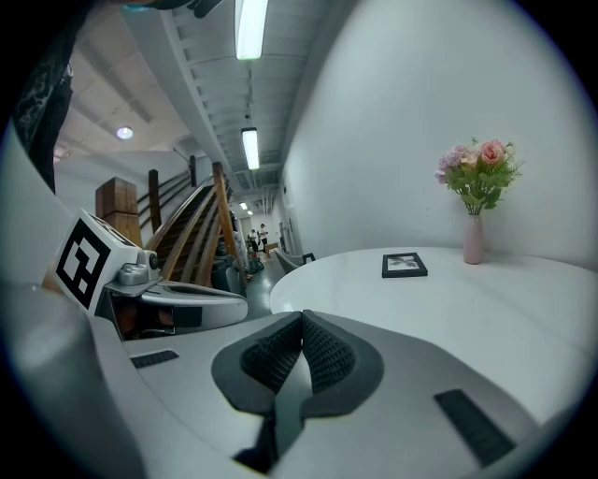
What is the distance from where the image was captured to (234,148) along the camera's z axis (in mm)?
2262

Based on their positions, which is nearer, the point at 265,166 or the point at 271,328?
the point at 271,328

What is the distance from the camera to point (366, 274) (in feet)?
1.308

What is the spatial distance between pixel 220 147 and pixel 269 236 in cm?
281.4

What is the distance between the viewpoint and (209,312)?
0.340 ft

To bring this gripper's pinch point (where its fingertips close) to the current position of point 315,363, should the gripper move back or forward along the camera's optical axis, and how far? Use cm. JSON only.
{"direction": "back", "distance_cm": 2.4}

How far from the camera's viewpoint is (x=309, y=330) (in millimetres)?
94

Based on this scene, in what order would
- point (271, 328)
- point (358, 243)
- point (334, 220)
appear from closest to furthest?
1. point (271, 328)
2. point (358, 243)
3. point (334, 220)

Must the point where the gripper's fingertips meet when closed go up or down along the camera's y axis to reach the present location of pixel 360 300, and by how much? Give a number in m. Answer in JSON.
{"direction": "down", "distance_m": 0.080}

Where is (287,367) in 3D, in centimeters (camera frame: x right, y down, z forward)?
(-1.1, 9.5, 8.3)

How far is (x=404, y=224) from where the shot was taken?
0.600 metres

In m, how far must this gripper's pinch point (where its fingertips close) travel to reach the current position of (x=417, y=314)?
0.233

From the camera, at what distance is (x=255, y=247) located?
4.008m

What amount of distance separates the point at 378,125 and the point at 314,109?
2.984 ft

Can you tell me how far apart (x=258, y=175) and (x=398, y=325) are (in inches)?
154.54

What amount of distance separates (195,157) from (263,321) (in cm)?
585.5

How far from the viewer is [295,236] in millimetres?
3272

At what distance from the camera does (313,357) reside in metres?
0.086

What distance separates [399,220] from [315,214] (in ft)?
3.929

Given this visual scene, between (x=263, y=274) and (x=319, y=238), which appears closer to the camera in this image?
(x=319, y=238)

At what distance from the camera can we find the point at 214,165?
2.169m

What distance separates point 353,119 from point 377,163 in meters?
0.357

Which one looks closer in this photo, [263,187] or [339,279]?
[339,279]

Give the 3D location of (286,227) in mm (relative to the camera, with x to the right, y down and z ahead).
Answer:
(-456, -332, 4051)

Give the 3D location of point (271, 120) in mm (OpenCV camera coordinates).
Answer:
(-481, -1866, 1801)

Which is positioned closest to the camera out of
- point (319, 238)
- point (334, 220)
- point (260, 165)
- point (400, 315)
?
point (400, 315)

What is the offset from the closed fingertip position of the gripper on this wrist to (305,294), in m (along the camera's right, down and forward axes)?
(0.015, 0.094, 0.257)
